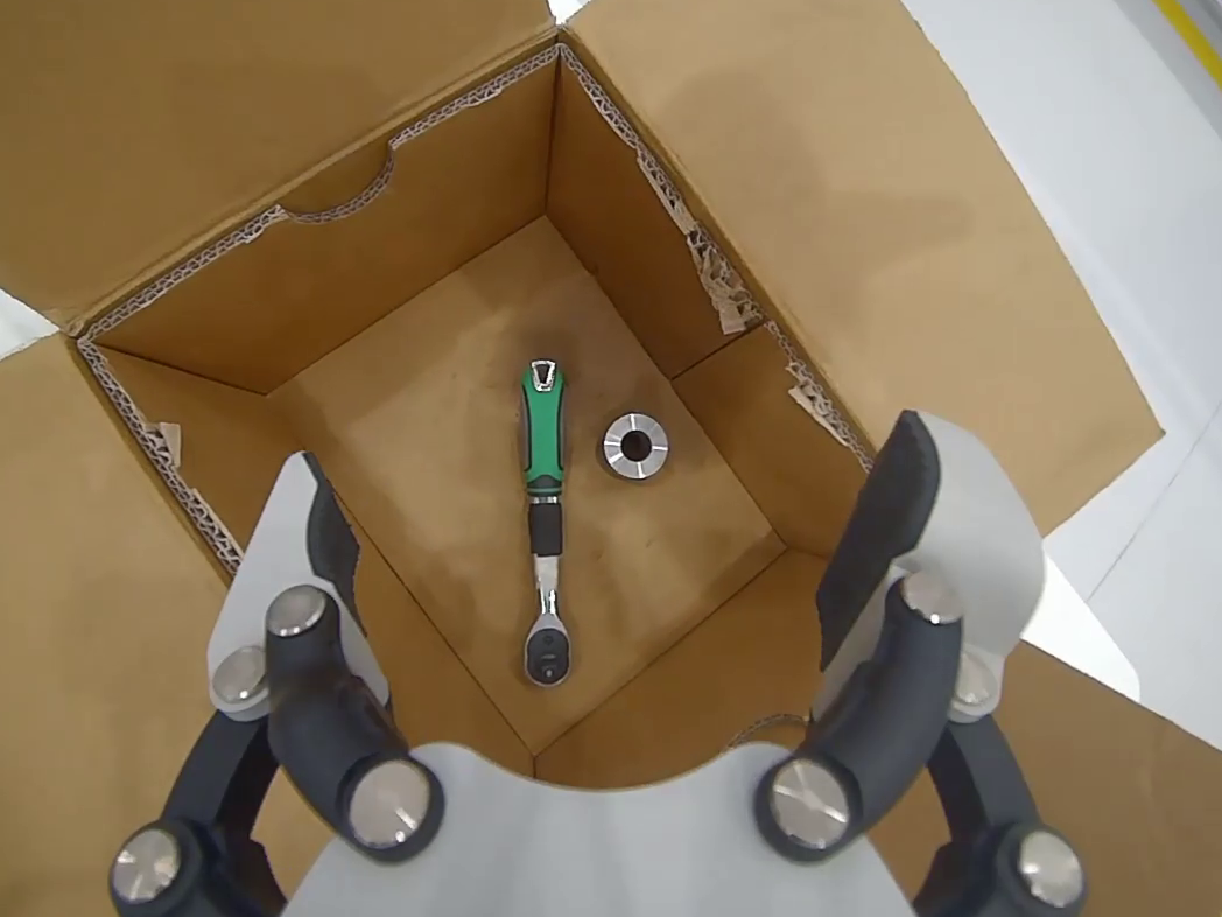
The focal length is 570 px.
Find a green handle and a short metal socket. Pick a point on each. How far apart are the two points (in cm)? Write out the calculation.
Green handle: pixel (540, 489), depth ~ 35.1 cm
Short metal socket: pixel (638, 445), depth ~ 34.4 cm
Gap across the image ~ 6.6 cm
Depth gap = 35.1 - 34.4 = 0.7 cm
Straight-line distance = sqrt(gap across the image**2 + depth gap**2) = sqrt(6.6**2 + 0.7**2) = 6.6 cm
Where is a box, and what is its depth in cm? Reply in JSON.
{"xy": [188, 9], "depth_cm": 16.4}
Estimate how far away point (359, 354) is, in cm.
36.1
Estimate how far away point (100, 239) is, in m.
0.192
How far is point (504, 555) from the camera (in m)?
0.363
